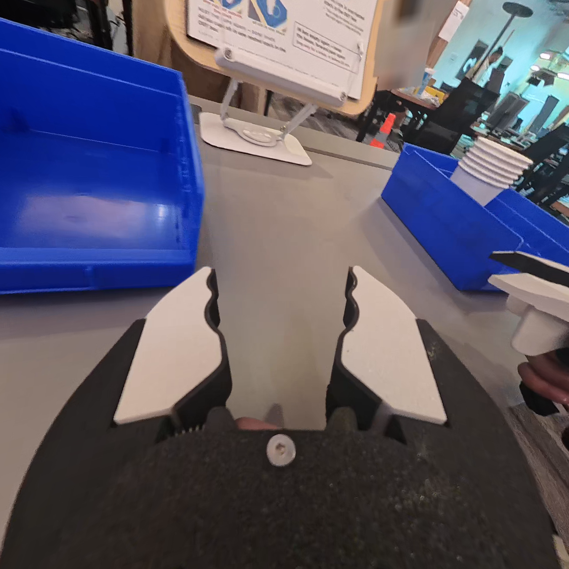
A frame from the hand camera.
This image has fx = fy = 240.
The spot at x=539, y=189 is it farther from camera than the blue bin near x=446, y=221? Yes or no?
Answer: yes
From this vantage point, how far off is the spot at x=94, y=242? Use cm. Digits only.
Answer: 22
Give me the range from the camera to the spot at x=450, y=356. Use cm. Digits only.
Answer: 7
Which of the spot at x=185, y=399 and the spot at x=115, y=54 is the camera farther from?
Answer: spot at x=115, y=54
What's the camera depth reading for the spot at x=378, y=286? Use cm. Digits only.
Answer: 11
Please determine how far apart the blue bin near x=446, y=221 and the spot at x=94, y=242 are. Use cm. Digits only.
Answer: 46
What depth would a depth sensor at the camera report for the spot at x=179, y=158? Use cm. Digits only.
Answer: 28
